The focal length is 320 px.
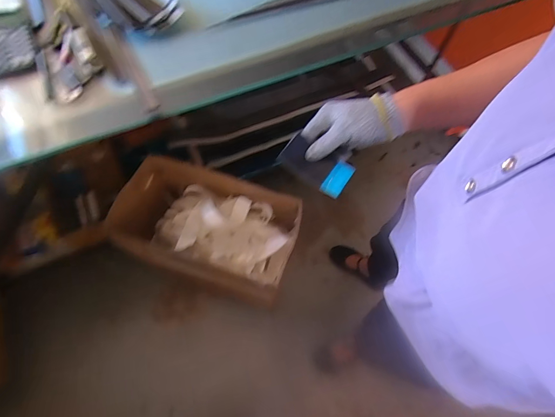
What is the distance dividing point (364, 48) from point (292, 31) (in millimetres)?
209

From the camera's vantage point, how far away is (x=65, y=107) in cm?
67.2

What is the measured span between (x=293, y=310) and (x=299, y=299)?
0.052 metres

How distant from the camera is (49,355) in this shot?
1280 mm

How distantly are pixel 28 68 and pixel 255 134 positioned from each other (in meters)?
0.927

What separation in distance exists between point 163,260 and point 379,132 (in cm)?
75.2

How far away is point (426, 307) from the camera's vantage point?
15.76 inches

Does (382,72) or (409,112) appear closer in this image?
(409,112)

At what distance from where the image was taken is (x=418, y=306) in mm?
412

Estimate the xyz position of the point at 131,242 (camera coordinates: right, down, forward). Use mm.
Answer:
(-420, 97, 919)

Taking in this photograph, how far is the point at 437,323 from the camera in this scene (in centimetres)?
39.1

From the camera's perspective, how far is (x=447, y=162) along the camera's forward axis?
0.335 meters

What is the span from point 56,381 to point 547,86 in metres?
1.663

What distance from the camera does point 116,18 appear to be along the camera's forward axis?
75.2cm

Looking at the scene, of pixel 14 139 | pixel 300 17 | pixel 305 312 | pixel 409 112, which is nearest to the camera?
pixel 409 112

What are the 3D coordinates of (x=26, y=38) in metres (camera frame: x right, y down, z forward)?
(-0.573, -0.388, 0.731)

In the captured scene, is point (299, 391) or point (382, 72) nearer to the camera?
point (299, 391)

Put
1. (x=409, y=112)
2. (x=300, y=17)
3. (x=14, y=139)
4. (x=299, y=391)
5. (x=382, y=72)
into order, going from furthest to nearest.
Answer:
(x=382, y=72)
(x=299, y=391)
(x=300, y=17)
(x=14, y=139)
(x=409, y=112)

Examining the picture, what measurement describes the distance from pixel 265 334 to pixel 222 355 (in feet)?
0.593

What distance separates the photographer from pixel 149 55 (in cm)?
74.3

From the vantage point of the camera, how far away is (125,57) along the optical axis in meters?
0.724

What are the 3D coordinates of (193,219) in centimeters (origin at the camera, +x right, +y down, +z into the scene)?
(-26.0, 3.2, 98.4)

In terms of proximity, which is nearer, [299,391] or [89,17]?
[89,17]
